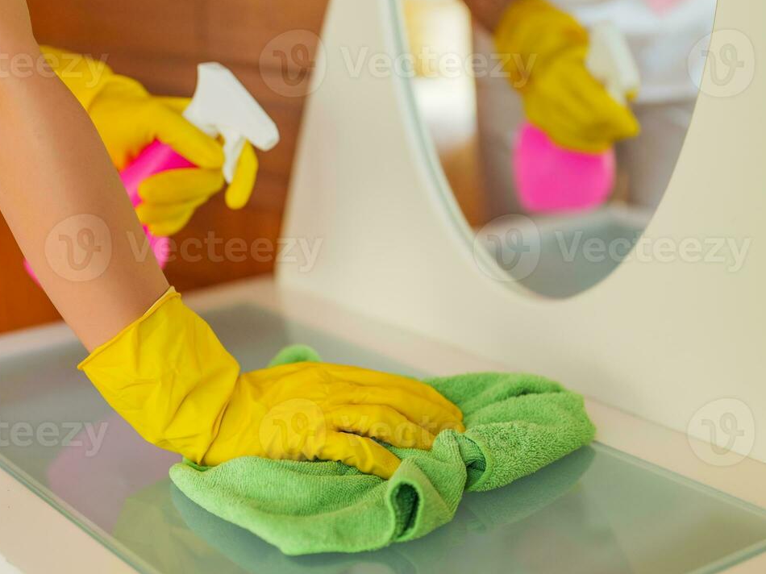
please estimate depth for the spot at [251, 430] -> Maybe 44.2in.
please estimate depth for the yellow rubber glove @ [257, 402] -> Maybe 44.8in.
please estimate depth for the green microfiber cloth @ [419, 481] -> Maybe 40.6in.
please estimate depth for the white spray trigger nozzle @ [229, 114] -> Maybe 49.6in.
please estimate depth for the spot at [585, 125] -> Maybe 52.6in.
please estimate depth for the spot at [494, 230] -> Maybe 54.7in.
